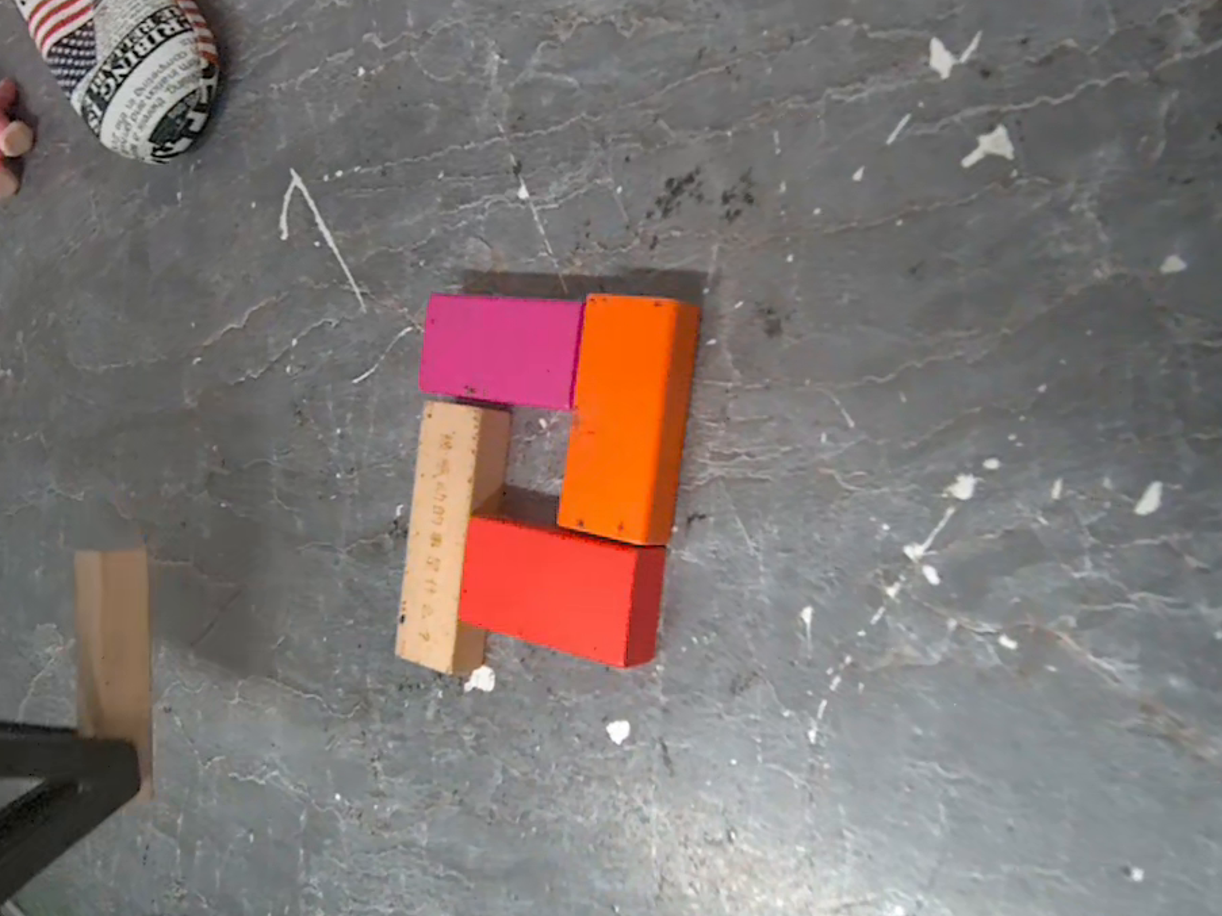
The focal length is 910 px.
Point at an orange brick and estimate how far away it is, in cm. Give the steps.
Position in the image: (640, 337)
Edges: (576, 412), (684, 426)
Span in the image = √((684 − 576)² + (426 − 412)²) = 109 px
True span ≈ 3.0 cm
Depth = focal length × true span / span in the image = 910 × 3.0 / 109 = 25.0 cm
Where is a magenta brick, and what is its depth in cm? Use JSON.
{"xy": [497, 342], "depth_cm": 26.5}
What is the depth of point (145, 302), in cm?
39.5
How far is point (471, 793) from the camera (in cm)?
28.1
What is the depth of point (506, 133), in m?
0.287
